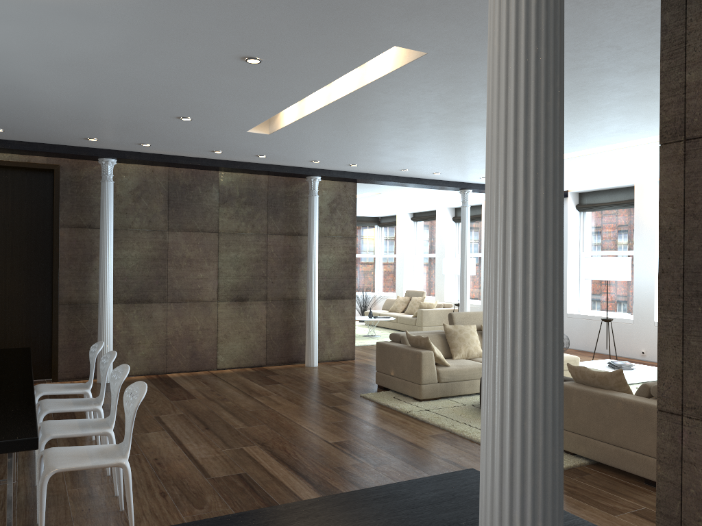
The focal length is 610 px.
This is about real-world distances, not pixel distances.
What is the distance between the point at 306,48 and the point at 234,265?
5.32 m

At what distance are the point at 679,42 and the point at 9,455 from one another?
11.1 ft

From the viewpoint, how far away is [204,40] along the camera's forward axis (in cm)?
392

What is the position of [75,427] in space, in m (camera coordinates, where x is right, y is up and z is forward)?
(-1.86, -1.11, 4.10)

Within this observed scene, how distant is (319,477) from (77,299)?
195 inches

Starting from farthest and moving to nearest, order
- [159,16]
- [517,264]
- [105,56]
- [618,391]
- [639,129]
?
[639,129] → [618,391] → [105,56] → [159,16] → [517,264]

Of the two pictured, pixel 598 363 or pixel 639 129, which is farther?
pixel 598 363

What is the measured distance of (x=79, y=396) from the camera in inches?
278

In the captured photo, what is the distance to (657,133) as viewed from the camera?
6.47 metres

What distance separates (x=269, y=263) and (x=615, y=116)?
5.29 meters

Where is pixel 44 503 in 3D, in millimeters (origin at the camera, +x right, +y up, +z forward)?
(-1618, -1267, 3207)

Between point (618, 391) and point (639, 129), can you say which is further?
point (639, 129)

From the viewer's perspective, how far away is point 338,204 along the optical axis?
9773 mm

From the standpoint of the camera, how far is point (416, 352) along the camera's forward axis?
691 cm

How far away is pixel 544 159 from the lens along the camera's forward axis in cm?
124

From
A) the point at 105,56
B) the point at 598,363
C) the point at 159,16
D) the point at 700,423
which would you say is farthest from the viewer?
the point at 598,363

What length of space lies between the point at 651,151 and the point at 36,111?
6.90m

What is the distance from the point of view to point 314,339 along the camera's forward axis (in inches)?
363

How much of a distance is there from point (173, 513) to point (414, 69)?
11.3 feet

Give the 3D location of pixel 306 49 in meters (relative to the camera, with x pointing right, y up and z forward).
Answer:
(-0.30, 1.43, 4.06)

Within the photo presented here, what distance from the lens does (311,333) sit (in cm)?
922

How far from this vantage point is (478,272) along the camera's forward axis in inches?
567

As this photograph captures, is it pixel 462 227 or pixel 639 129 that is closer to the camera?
pixel 639 129
